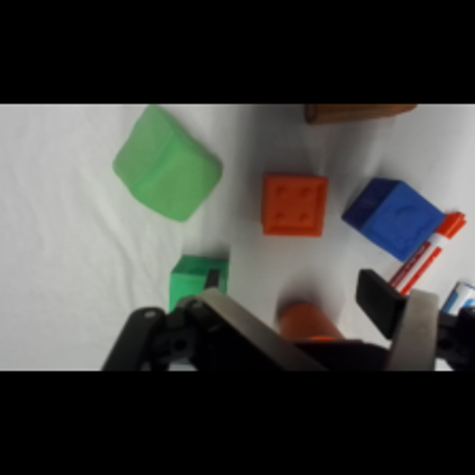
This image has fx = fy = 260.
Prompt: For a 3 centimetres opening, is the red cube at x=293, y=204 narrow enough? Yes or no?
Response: no

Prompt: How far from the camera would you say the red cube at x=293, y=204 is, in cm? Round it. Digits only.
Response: 24

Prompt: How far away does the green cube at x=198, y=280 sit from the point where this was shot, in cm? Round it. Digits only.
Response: 26

